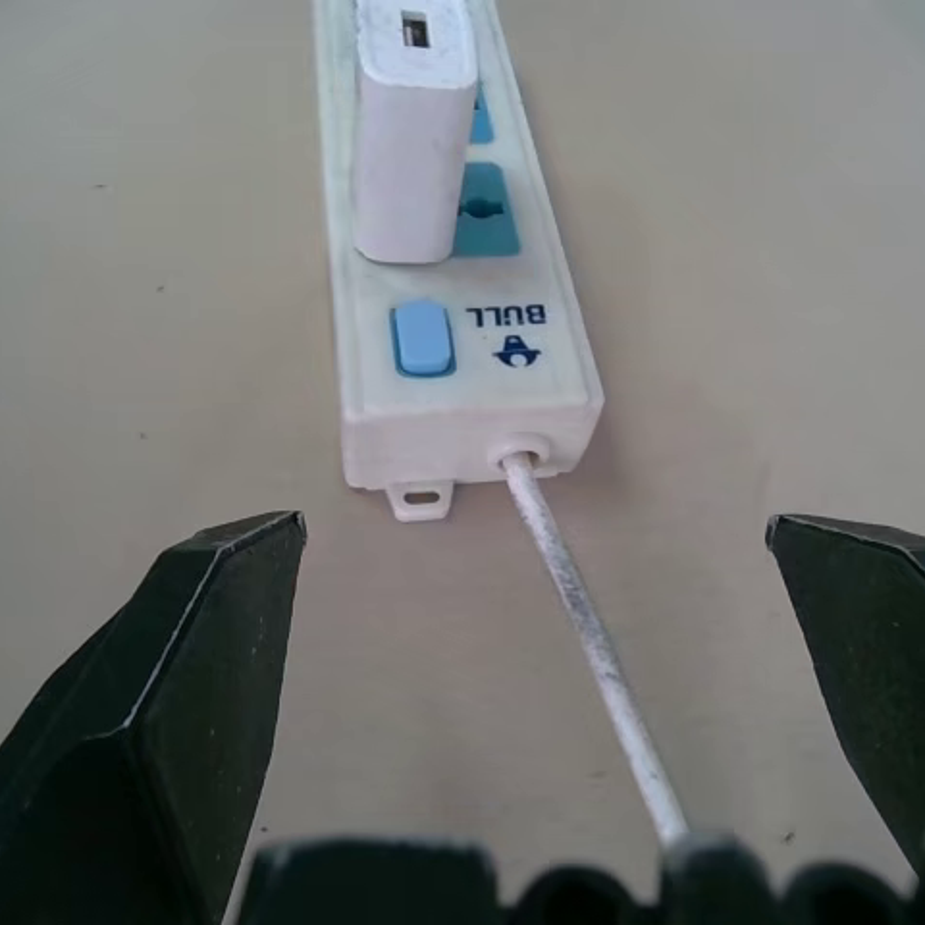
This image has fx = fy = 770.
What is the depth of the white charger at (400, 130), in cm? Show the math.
True size ≈ 2.2 cm
Edges: (355, 129), (470, 133)
Size in the image = √((470 − 355)² + (133 − 129)²) = 115 px
Distance from the camera = focal length × true size ÷ size in the image = 770 × 2.2 ÷ 115 = 14.7 cm
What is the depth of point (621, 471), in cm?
19.5
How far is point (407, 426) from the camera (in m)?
0.160
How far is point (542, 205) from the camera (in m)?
0.192
